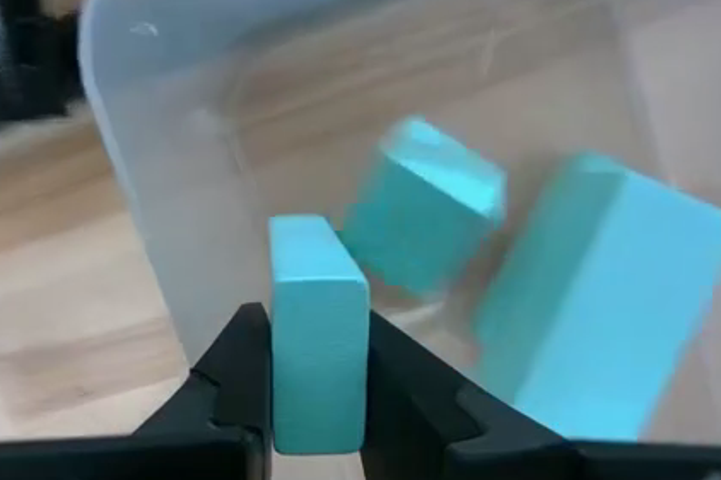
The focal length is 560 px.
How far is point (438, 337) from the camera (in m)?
0.174
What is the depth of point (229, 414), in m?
0.066
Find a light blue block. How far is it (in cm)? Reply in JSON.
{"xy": [592, 311], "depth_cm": 12.1}
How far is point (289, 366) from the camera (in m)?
0.085
